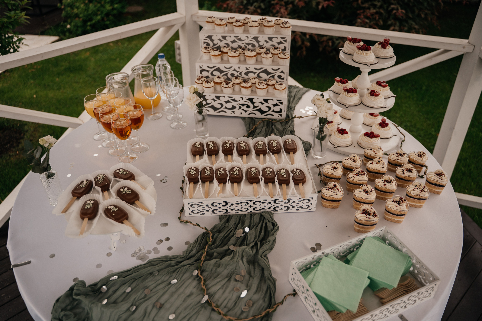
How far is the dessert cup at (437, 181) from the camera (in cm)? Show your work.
Endpoints: (437, 169), (437, 194)
Real span ~ 8.3 cm
Span in pixels = 194 - 169 = 25 px
Focal length ~ 370 px
Distance from the camera = focal length * real span / span in pixels = 370 * 8.3 / 25 = 122.8 cm
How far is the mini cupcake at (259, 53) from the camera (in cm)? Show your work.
Endpoints: (260, 46), (260, 61)
Real span ~ 6.5 cm
Span in pixels = 61 - 46 = 15 px
Distance from the camera = focal length * real span / span in pixels = 370 * 6.5 / 15 = 160.3 cm
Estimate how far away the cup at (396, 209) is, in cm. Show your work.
Endpoints: (397, 195), (397, 223)
Real span ~ 9.0 cm
Span in pixels = 223 - 195 = 28 px
Distance from the camera = focal length * real span / span in pixels = 370 * 9.0 / 28 = 118.9 cm
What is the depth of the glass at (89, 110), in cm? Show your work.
Endpoints: (88, 95), (101, 140)
Real span ~ 19.8 cm
Span in pixels = sqrt((101 - 88)**2 + (140 - 95)**2) = 47 px
Distance from the camera = focal length * real span / span in pixels = 370 * 19.8 / 47 = 155.9 cm
